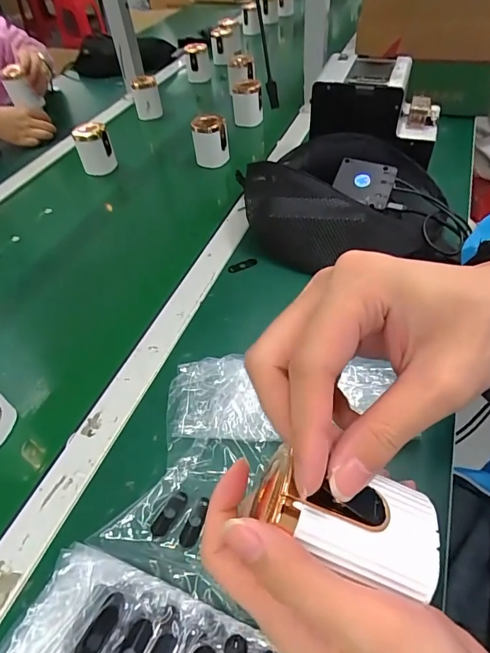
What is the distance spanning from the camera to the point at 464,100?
78.0 cm

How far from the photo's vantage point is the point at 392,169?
0.57 metres

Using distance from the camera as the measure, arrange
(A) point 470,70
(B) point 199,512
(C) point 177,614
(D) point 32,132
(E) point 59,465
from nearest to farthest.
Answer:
(C) point 177,614 < (B) point 199,512 < (E) point 59,465 < (A) point 470,70 < (D) point 32,132

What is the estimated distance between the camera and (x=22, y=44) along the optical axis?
3.523 feet

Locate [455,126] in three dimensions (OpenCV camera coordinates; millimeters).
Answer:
(395, -375, 782)

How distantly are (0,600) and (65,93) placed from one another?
131.9 centimetres

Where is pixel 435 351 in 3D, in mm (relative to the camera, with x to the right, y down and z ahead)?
(78, 10, 172)

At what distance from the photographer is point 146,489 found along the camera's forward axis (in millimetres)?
366

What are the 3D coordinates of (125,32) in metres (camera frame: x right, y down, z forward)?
(-0.276, -0.682, 0.967)

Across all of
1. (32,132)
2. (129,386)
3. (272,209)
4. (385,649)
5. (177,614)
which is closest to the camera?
(385,649)

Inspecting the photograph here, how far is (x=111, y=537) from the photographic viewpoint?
1.067 feet

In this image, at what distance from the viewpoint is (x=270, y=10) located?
4.834 ft

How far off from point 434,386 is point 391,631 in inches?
3.53

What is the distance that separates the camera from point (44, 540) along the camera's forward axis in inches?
13.50

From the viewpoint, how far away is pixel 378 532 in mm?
173

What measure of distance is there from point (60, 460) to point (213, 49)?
4.065 feet

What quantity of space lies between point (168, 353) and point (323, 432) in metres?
0.33

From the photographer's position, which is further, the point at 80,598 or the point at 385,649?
the point at 80,598

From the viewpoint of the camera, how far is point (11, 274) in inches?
25.42

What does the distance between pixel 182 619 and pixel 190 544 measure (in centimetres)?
5.8

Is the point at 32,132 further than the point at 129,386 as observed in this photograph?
Yes

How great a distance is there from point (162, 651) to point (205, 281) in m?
0.40

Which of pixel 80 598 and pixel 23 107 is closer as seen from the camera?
pixel 80 598
